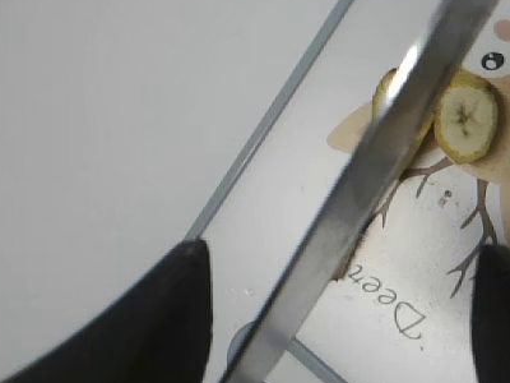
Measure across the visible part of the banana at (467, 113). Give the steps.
Physical span ≈ 4.1 cm
Edges: (452, 160), (480, 78)
Apparent span = √((480 − 452)² + (160 − 78)²) = 87 px
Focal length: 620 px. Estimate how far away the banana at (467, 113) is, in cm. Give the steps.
Depth = focal length × physical span ÷ apparent span = 620 × 4.1 ÷ 87 = 29.2 cm
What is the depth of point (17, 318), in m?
0.378
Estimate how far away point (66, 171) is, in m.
0.385
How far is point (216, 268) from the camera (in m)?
0.344
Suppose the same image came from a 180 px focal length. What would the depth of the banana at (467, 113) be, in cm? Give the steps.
Depth = focal length × physical span ÷ apparent span = 180 × 4.1 ÷ 87 = 8.5 cm
